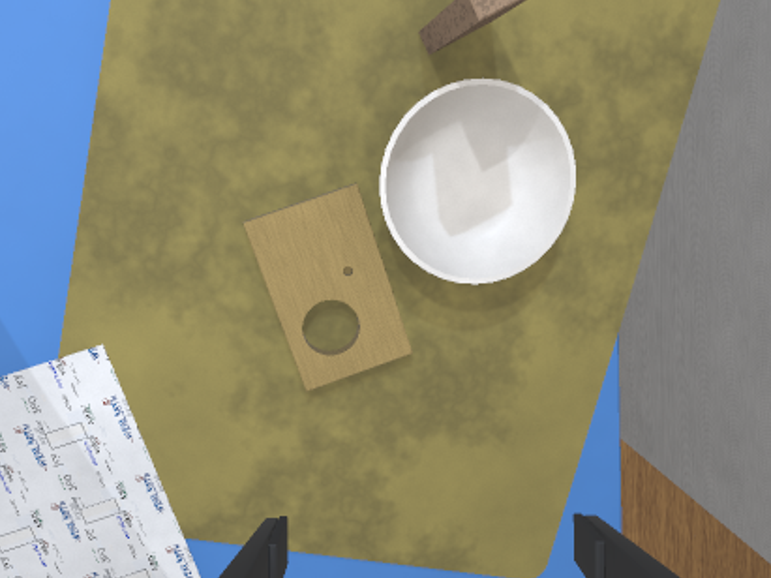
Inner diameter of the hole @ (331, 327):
3.3 centimetres
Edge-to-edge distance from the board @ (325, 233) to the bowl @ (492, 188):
1.5 centimetres
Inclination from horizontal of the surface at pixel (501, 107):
52°
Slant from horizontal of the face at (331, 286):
0°
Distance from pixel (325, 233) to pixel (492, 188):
9.8 centimetres
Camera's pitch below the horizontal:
75°
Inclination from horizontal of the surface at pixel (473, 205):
0°
